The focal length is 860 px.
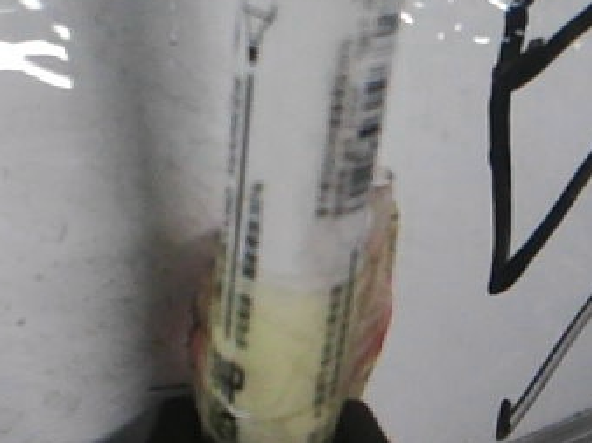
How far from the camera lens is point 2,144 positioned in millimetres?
102

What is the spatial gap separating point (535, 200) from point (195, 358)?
0.074 m

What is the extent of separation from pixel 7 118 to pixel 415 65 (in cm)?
6.2

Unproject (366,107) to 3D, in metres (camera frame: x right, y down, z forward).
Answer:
(0.007, -0.011, 0.087)

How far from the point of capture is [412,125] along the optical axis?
0.444 feet

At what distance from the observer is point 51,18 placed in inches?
4.00

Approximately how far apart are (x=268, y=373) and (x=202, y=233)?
0.093ft

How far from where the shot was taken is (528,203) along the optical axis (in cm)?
15.4

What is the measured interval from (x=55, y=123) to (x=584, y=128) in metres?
0.096

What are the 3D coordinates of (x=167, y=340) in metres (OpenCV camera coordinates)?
(-0.018, 0.017, 0.123)

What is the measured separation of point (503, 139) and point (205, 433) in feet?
0.249

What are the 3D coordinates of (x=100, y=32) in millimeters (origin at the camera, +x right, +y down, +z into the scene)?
(-24, -23, 105)

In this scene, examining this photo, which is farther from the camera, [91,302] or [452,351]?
[452,351]

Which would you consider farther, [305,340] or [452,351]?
[452,351]

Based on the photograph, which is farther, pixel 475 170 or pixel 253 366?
pixel 475 170

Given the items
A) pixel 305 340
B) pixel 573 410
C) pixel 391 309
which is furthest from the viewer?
pixel 573 410

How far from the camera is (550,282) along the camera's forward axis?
0.164m

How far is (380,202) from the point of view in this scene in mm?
133

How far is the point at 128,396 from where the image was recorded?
0.122 metres

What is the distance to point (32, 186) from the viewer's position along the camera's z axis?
0.347ft

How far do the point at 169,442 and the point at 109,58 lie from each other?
47mm

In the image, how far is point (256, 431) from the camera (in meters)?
0.103

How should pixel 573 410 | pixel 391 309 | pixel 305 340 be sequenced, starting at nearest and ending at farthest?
pixel 305 340 → pixel 391 309 → pixel 573 410
